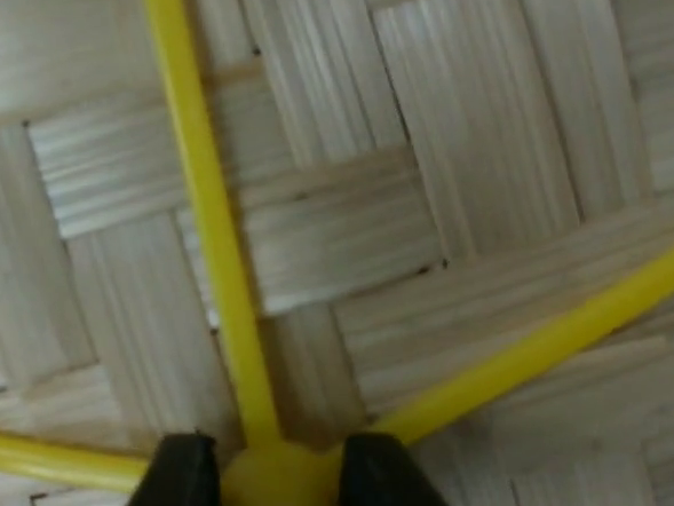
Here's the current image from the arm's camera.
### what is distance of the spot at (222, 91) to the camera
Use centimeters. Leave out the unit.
11.7

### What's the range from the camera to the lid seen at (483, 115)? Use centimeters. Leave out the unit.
11.9

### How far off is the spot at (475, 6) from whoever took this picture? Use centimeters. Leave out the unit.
11.8

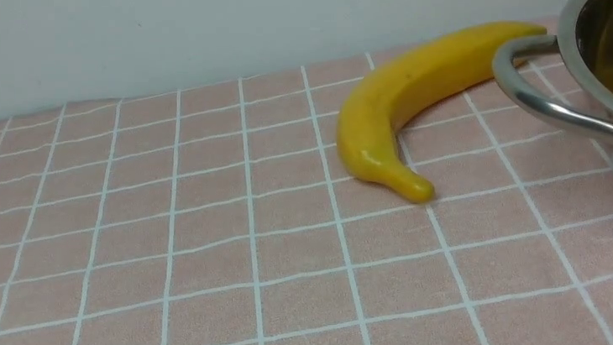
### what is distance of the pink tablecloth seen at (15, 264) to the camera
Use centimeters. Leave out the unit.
39.7

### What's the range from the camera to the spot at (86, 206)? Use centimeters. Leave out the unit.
43.4

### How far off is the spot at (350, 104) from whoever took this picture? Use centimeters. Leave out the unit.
44.4

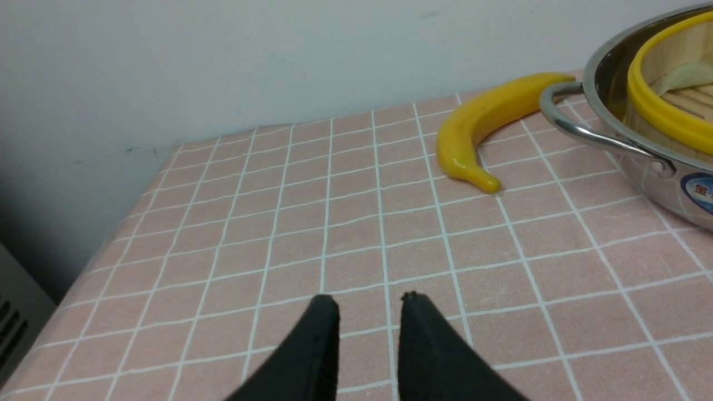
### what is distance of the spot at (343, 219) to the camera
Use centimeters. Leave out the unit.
39.9

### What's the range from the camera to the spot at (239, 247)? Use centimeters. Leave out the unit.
39.7

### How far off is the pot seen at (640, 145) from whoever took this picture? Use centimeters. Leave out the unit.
29.0

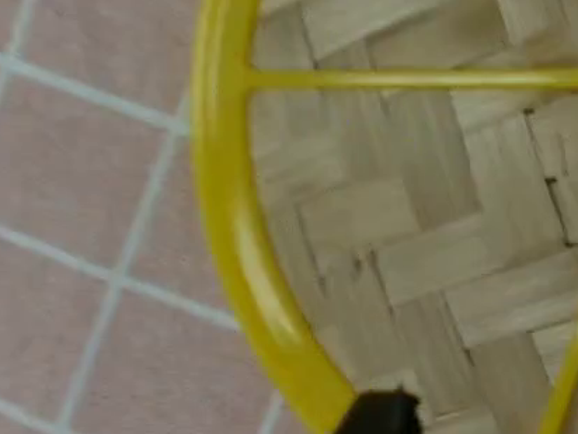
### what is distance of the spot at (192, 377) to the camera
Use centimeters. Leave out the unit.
32.4

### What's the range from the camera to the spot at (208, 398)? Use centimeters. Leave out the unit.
32.3

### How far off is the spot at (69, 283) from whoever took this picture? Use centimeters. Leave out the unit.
33.8

